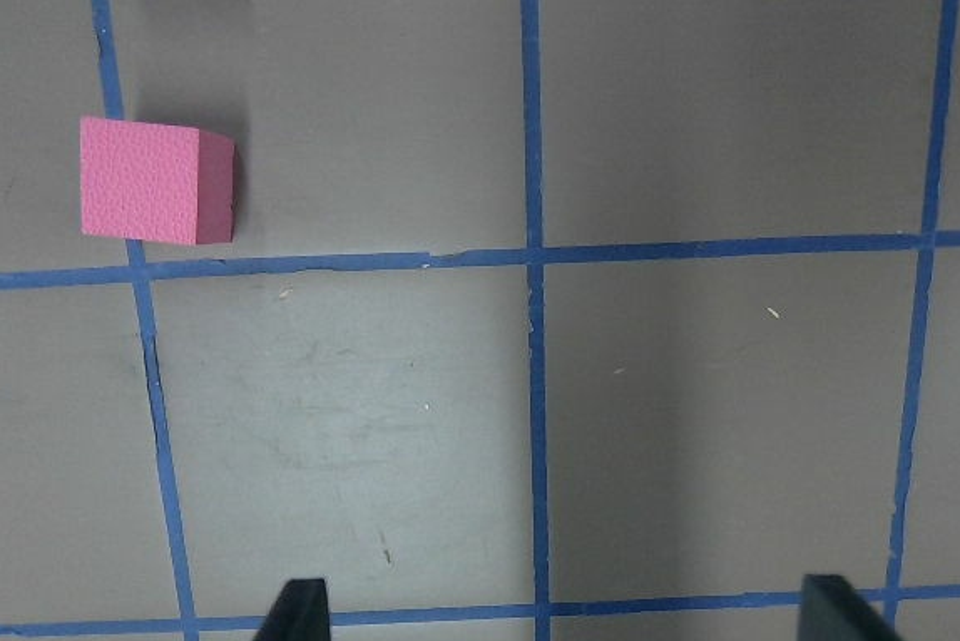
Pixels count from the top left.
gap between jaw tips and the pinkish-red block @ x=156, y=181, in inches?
13.7

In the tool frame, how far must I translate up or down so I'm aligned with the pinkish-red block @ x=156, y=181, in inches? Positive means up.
3.8

